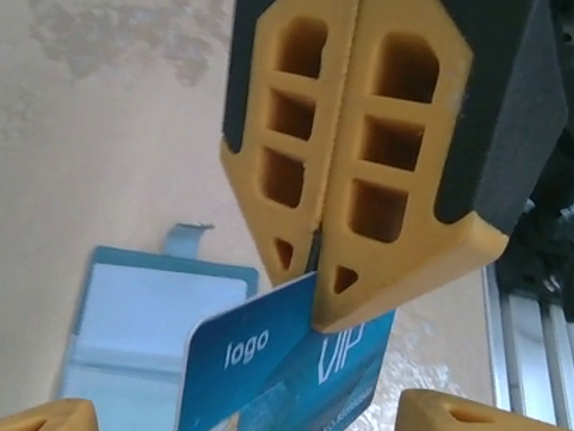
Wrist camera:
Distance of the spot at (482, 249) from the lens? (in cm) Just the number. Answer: 9.5
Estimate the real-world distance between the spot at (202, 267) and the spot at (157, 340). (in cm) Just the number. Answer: 5.6
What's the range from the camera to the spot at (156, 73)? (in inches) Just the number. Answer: 17.0
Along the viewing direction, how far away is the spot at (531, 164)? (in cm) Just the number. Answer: 10.5
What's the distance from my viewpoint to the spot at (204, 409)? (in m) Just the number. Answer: 0.085
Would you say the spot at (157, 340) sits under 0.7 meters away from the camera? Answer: Yes
